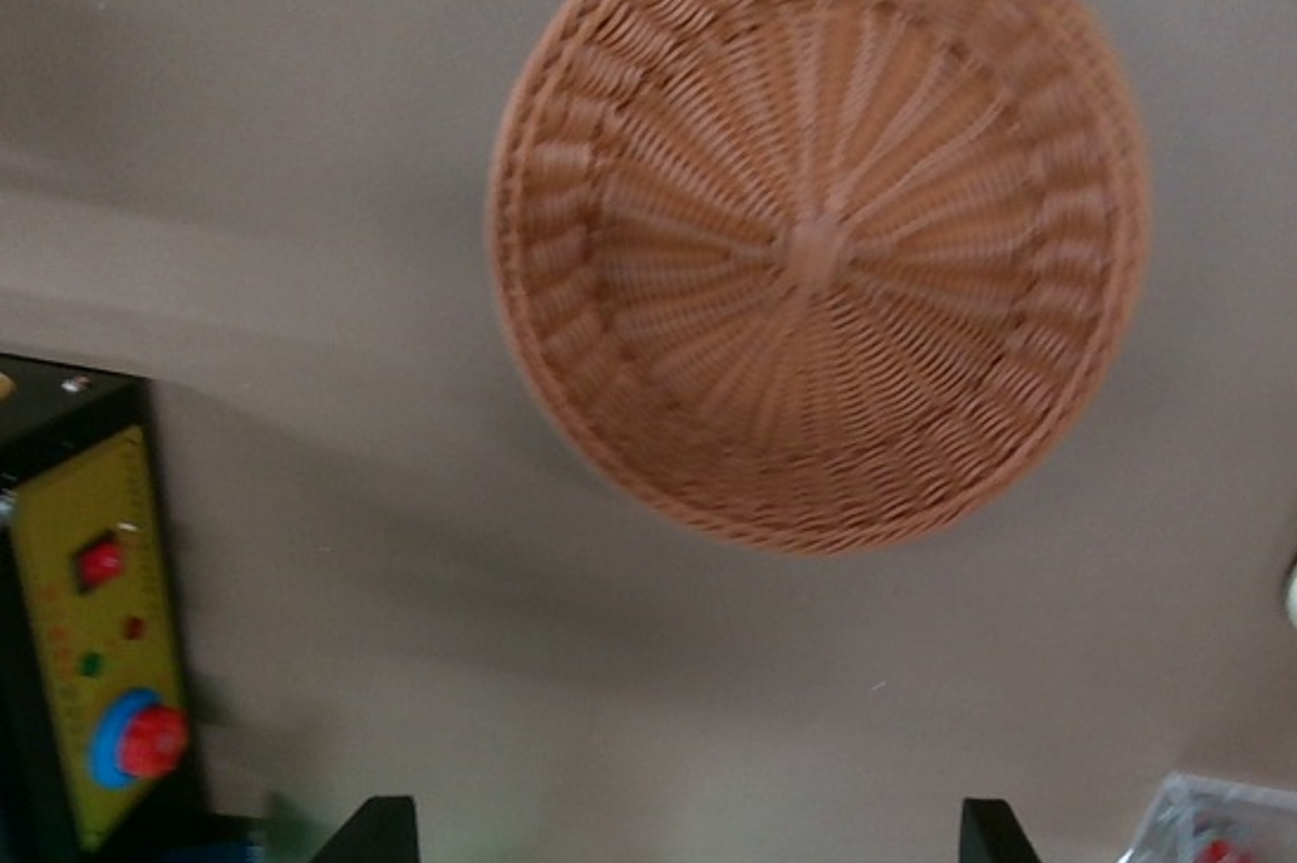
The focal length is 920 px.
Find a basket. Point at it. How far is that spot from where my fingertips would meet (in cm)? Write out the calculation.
Where the fingertips would meet: pixel (697, 811), depth: about 16.3 cm
Basket: pixel (819, 221), depth: about 44.8 cm
Ahead = object depth - fingertip depth = 44.8 - 16.3 = 28.5 cm
Right of the fingertips: about 3.8 cm
Down from the fingertips: about -19.7 cm
Distance = sqrt(ahead^2 + right^2 + down^2) = sqrt(28.5^2 + 3.8^2 + (-19.7)^2) = 34.9 cm
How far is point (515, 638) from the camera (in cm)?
57.8
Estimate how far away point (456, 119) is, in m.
0.444
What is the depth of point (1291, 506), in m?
0.513
